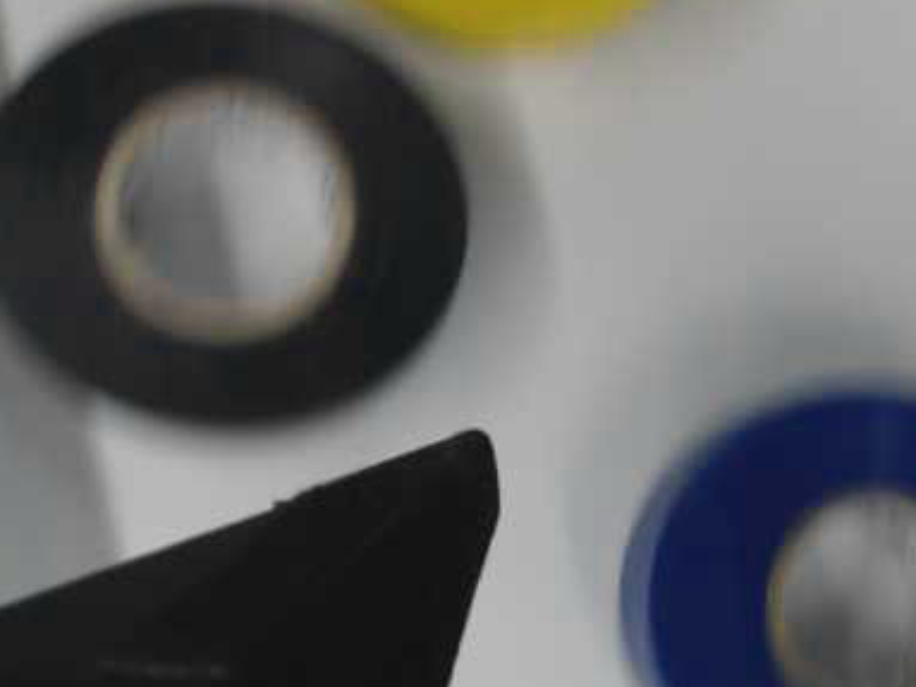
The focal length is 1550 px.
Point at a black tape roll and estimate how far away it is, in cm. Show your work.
Pixel: (44, 152)
Edges: (218, 5), (218, 420)
Span in the image = 420 - 5 = 415 px
True span ≈ 6.2 cm
Depth = focal length · true span / span in the image = 1550 · 6.2 / 415 = 23.2 cm
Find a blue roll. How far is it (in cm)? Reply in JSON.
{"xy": [721, 518], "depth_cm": 24.4}
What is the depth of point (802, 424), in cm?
24.9
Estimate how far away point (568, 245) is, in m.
0.262
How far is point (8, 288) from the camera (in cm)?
22.1
